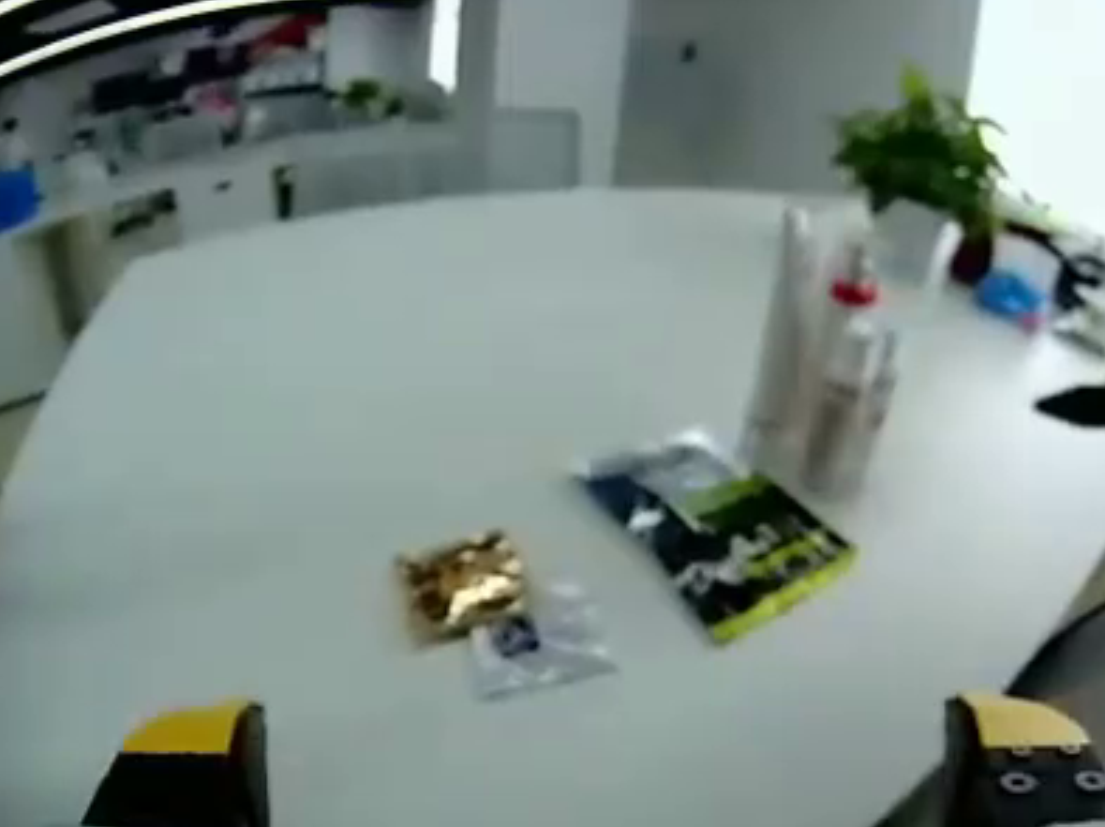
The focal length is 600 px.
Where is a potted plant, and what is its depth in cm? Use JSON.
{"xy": [926, 164], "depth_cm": 81.7}
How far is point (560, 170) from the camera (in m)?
1.94
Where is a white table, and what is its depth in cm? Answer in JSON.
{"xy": [276, 493], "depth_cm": 35.2}
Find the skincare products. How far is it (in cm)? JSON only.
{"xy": [822, 367], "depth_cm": 35.4}
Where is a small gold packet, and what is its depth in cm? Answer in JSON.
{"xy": [462, 580], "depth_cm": 30.6}
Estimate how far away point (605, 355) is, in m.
0.54
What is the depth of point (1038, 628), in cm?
28.5
